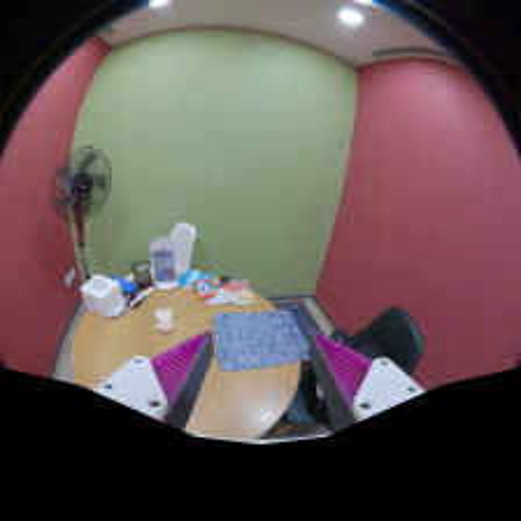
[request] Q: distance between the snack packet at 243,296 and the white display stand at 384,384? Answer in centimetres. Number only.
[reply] 78.2
